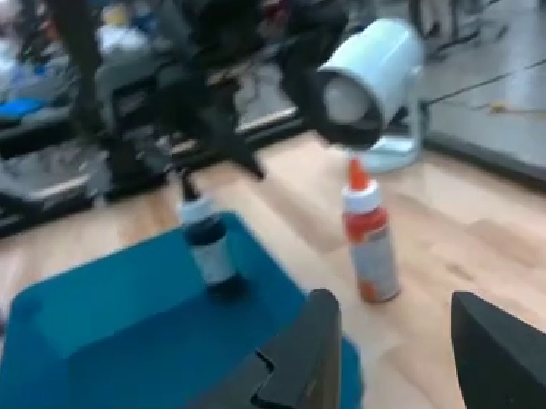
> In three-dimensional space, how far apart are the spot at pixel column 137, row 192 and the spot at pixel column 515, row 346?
28.9 inches
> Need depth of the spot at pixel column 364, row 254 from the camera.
14.1 inches
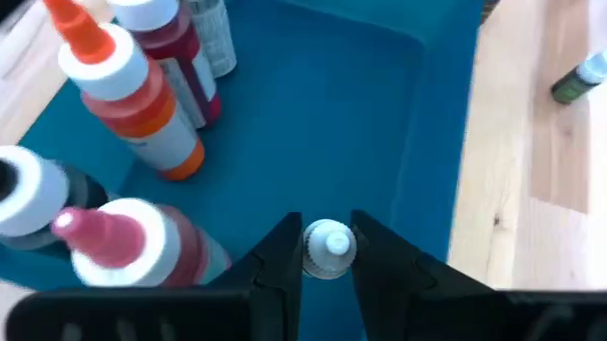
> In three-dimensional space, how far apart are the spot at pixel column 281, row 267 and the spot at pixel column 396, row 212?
5.8 inches
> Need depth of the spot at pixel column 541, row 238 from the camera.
7.9 inches
